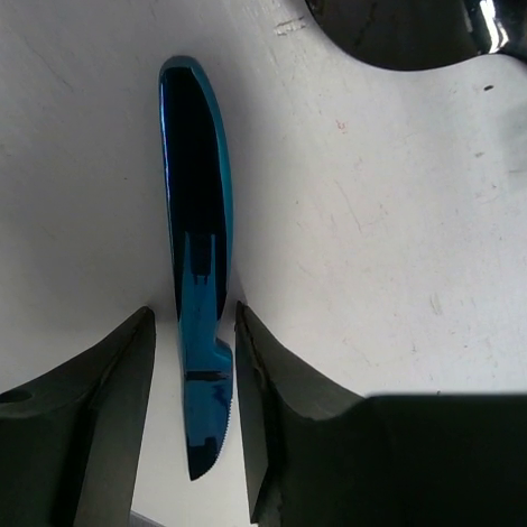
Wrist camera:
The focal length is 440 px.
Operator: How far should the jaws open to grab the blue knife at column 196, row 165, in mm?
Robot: 16 mm
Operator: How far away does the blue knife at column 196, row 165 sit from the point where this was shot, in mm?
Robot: 106 mm
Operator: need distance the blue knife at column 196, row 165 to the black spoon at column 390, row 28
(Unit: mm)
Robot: 49 mm
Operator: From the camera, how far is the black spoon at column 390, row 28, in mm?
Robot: 80 mm
